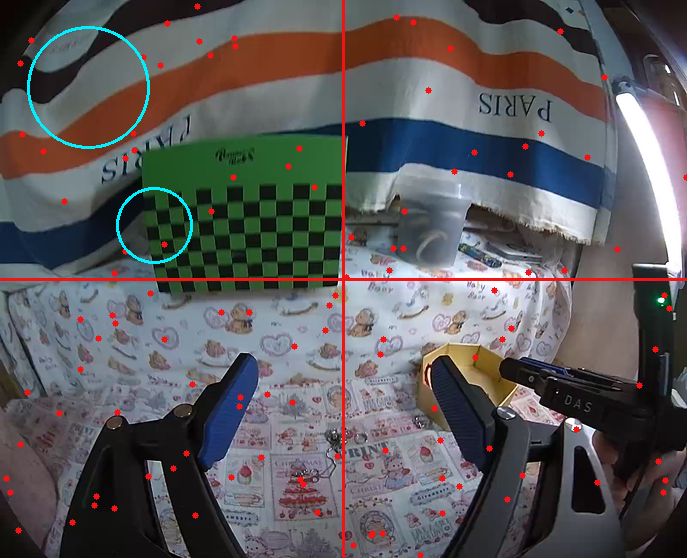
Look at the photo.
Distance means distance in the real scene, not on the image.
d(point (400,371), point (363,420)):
10 centimetres
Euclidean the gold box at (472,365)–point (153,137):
50 centimetres
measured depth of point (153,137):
20 centimetres
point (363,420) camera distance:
26 centimetres
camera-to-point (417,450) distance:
22 centimetres
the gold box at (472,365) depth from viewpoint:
34 centimetres
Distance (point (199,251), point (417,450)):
28 centimetres
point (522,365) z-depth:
17 centimetres
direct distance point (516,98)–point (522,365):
34 centimetres
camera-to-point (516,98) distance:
23 centimetres
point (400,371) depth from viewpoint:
34 centimetres
